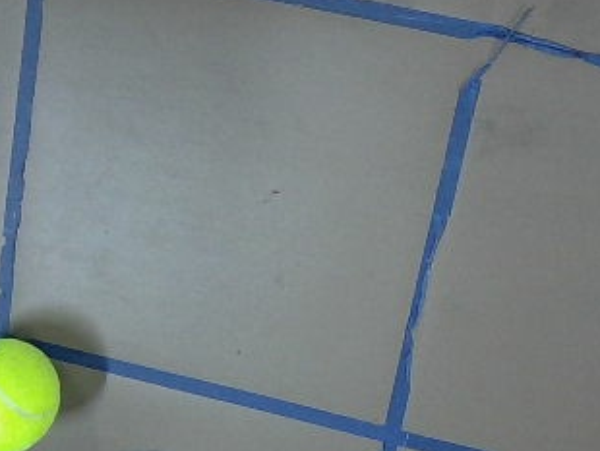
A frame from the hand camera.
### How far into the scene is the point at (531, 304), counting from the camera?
Roughly 47.9 centimeters from the viewpoint.

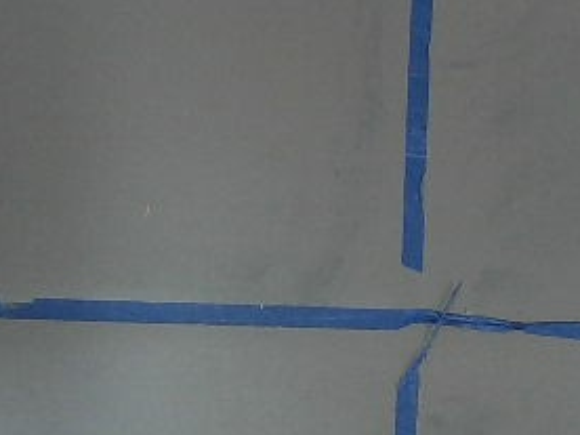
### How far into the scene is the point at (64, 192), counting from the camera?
Roughly 45.1 centimeters from the viewpoint.

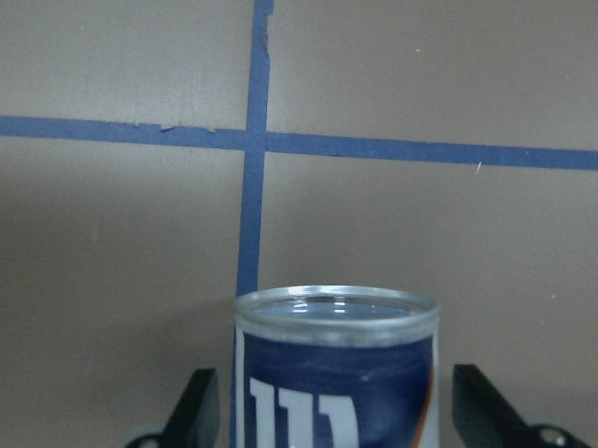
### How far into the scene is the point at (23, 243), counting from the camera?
Roughly 19.8 centimeters from the viewpoint.

